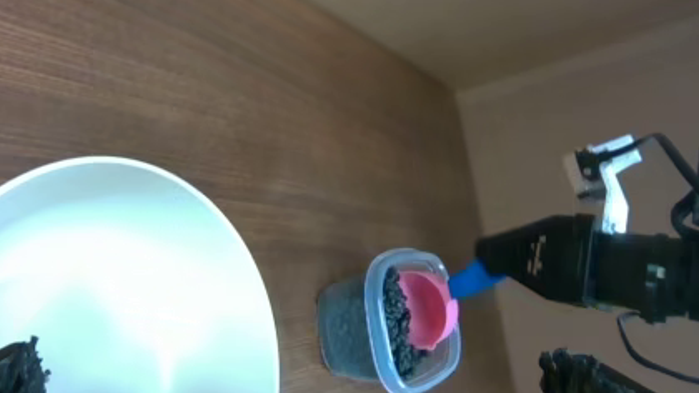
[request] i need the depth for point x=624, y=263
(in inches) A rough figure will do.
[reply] About 15 in
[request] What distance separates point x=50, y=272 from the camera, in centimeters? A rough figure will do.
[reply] About 24 cm
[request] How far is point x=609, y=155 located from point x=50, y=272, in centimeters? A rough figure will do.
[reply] About 39 cm
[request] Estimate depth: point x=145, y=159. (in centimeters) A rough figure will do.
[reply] About 35 cm
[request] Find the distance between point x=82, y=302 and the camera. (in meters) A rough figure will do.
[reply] About 0.25 m
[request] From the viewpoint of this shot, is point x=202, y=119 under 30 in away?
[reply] Yes
